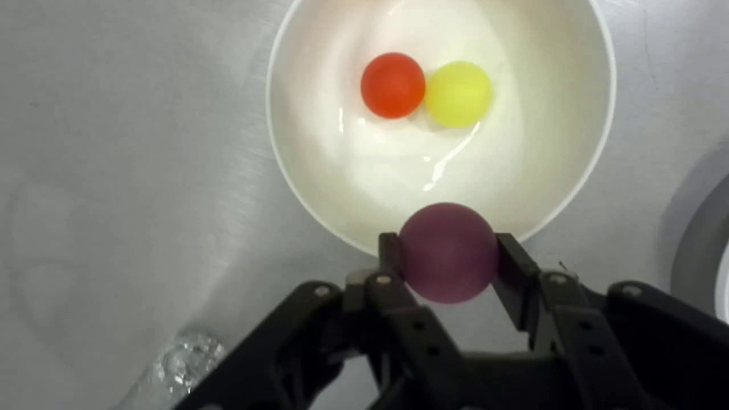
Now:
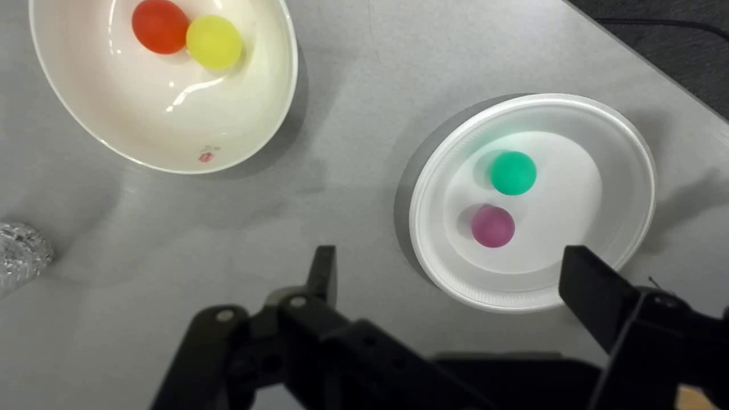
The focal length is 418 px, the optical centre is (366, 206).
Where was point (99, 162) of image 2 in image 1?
[293, 256]
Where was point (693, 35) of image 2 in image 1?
out of view
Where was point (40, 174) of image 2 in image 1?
[228, 277]
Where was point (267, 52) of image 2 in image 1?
[519, 98]
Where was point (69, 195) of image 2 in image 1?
[258, 297]
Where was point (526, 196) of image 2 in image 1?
out of view
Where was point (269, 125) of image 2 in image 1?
[551, 189]
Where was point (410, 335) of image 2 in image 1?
out of view
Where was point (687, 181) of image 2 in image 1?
out of view
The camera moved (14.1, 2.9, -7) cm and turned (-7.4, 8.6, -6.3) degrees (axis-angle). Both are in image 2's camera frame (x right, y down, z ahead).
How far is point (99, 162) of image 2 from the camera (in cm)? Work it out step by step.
Match in image 1: (293, 256)
Lens distortion: small
Without the rotation = (293, 256) rotated by (7.4, -8.6, 6.3) degrees = (224, 191)
Shift in x = 224 - 99 = 125 px
Pixels from centre = 224 - 366 = -142 px
Depth = (focal length * move right - pixels from centre * move ahead) / shift = (418 * 14.1 - (-142) * (-7)) / 125 = (5893.8 - 994) / 125 = 4899.8 / 125 = 39.2 cm
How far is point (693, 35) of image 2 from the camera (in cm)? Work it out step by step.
Match in image 1: out of view, so can't triangulate
Depth ~ 101.0 cm
